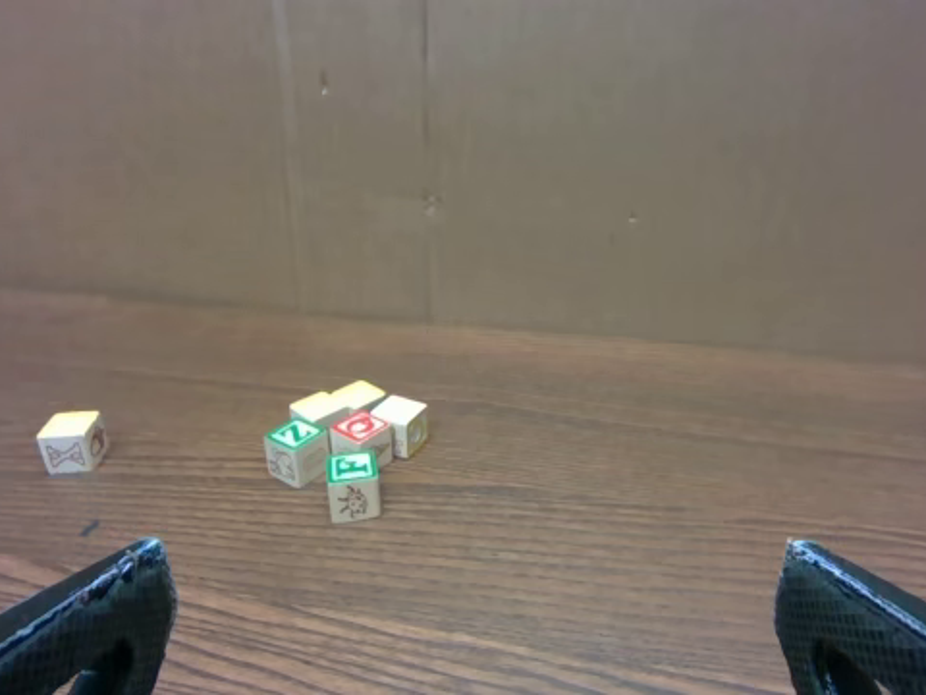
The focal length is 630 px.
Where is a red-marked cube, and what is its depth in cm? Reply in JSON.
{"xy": [363, 431], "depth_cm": 41.8}
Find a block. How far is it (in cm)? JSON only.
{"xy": [72, 437], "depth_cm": 41.2}
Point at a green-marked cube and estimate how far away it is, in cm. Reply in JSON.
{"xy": [298, 443], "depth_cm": 40.3}
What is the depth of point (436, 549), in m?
0.359
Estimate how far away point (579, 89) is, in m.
0.542
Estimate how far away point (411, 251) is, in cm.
63.4
